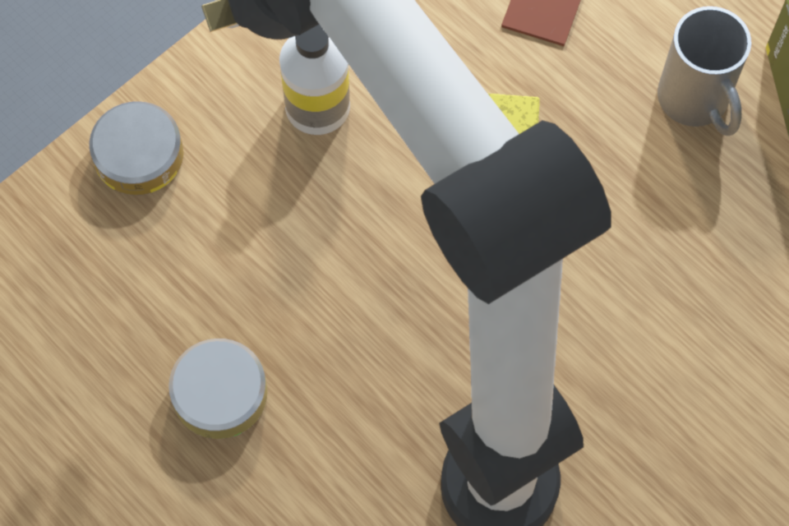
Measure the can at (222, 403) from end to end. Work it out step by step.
Actual size ≈ 8.8 cm
Edges: (204, 341), (232, 437)
Apparent size = sqrt((232 - 204)^2 + (437 - 341)^2) = 100 px
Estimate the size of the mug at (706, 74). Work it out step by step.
Actual size ≈ 11.9 cm
Edges: (693, 126), (724, 9)
Apparent size = sqrt((724 - 693)^2 + (126 - 9)^2) = 121 px
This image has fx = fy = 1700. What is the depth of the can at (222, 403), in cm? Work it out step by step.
Depth = focal length * actual size / apparent size = 1700 * 8.8 / 100 = 149.6 cm
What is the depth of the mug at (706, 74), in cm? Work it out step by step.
Depth = focal length * actual size / apparent size = 1700 * 11.9 / 121 = 167.2 cm
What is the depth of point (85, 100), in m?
2.493
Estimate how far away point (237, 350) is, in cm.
150.1
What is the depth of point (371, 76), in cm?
107.9
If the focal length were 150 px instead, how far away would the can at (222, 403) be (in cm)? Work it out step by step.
Depth = focal length * actual size / apparent size = 150 * 8.8 / 100 = 13.2 cm
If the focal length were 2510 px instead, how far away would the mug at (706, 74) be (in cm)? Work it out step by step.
Depth = focal length * actual size / apparent size = 2510 * 11.9 / 121 = 246.9 cm
